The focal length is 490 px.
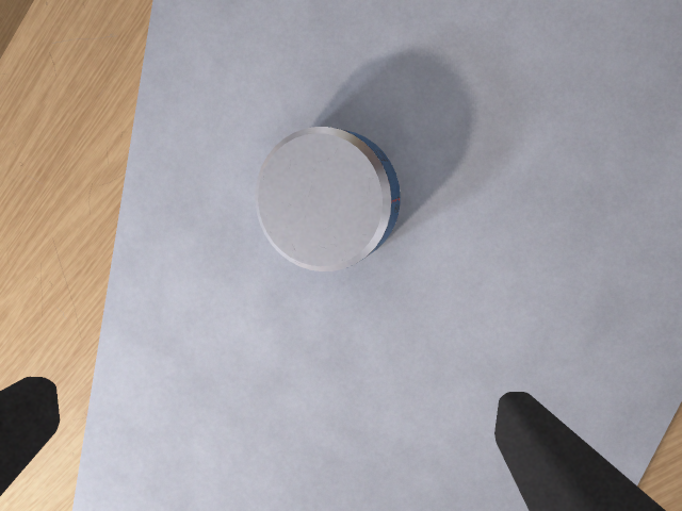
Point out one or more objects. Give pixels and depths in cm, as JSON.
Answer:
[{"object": "can", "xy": [327, 198], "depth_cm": 28.4}]

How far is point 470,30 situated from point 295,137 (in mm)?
115

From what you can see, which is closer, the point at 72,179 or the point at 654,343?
the point at 654,343

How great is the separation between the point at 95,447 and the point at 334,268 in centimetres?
29.2

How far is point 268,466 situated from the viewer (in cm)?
37.2

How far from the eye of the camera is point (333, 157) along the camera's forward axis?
0.913ft

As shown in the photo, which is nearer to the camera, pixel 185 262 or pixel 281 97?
pixel 281 97

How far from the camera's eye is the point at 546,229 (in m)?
0.283

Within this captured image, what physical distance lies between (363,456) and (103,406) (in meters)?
0.226

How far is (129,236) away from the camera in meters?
0.375

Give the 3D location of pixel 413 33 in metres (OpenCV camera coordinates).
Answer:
(0.042, -0.129, 0.287)

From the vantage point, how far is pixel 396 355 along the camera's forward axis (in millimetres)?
325

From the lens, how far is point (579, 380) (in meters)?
0.292

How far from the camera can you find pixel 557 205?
0.279 metres

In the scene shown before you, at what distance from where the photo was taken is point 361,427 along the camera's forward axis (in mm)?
342

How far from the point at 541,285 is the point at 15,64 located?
41.6 cm

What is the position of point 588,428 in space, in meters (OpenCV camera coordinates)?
(0.148, 0.104, 0.295)

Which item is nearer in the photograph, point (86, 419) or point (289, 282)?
point (289, 282)
